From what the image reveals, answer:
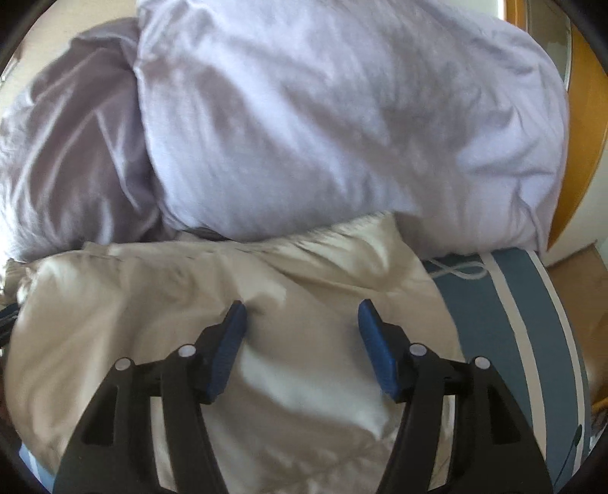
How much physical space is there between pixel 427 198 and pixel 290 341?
0.174m

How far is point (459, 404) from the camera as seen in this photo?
51 millimetres

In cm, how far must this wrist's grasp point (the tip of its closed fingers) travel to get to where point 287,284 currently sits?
1.9

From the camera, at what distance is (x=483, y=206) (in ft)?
0.688

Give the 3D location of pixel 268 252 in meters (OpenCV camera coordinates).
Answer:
(-0.024, 0.004, 0.157)

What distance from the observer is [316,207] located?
18.4 centimetres

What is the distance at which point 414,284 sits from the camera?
140 millimetres

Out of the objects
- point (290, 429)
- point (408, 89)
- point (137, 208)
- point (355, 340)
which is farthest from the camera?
point (137, 208)

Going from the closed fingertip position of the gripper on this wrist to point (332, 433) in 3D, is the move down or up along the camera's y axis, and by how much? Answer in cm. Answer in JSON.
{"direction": "down", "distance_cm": 4.9}

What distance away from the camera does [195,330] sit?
0.370 feet

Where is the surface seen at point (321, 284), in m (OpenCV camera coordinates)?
(0.011, 0.022, 0.137)

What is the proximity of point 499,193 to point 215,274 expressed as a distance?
31.2 cm

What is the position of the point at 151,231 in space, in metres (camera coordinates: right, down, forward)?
(-0.188, -0.019, 0.244)

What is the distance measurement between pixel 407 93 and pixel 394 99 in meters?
0.013

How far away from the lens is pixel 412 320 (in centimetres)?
12.0

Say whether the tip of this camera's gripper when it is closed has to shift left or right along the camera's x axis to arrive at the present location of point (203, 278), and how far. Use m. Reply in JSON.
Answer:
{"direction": "left", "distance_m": 0.066}

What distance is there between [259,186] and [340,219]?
0.237ft

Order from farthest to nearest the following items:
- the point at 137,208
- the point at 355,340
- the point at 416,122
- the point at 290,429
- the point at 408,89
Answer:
the point at 137,208
the point at 416,122
the point at 408,89
the point at 355,340
the point at 290,429

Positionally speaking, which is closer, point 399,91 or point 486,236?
point 399,91

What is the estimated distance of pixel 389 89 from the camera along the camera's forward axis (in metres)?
0.131

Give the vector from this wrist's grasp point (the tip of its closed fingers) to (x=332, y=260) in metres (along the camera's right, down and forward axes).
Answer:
(0.017, -0.028, 0.020)

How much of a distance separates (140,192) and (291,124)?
7.40 inches

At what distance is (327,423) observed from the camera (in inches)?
3.36

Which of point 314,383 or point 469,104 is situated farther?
point 469,104

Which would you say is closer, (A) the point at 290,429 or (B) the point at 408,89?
(A) the point at 290,429

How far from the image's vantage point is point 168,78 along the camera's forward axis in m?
0.131

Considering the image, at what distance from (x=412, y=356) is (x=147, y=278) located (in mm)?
157
